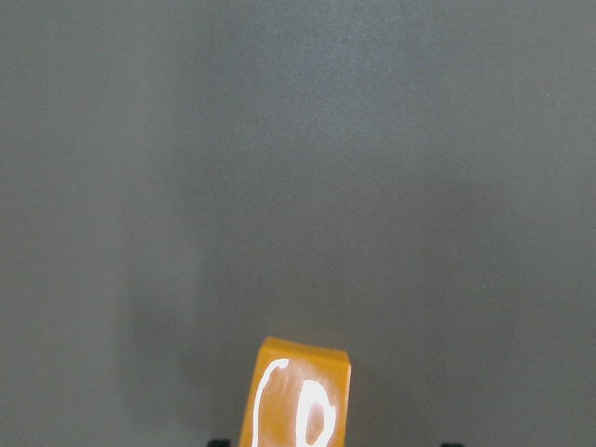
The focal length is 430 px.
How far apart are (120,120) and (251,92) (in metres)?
0.054

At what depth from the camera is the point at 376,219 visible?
167mm

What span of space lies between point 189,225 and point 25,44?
4.03 inches

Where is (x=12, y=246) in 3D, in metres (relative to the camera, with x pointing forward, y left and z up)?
(0.171, 0.114, -0.010)

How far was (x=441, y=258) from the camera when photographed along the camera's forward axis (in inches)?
6.52

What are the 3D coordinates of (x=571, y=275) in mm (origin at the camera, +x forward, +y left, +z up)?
(164, -104, -20)

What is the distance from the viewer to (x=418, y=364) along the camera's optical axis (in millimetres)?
163

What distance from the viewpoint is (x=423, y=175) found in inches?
6.62

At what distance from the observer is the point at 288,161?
170 millimetres

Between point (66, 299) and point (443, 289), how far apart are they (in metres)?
0.147

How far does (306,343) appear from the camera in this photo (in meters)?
0.165

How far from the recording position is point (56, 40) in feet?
0.578

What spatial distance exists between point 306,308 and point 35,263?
0.109 m

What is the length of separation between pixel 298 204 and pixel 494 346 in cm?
9.2

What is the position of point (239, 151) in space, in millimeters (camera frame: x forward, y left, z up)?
(171, 24, 28)

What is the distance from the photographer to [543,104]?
0.169 meters

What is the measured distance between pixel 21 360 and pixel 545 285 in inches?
8.04

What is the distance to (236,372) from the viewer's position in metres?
0.165
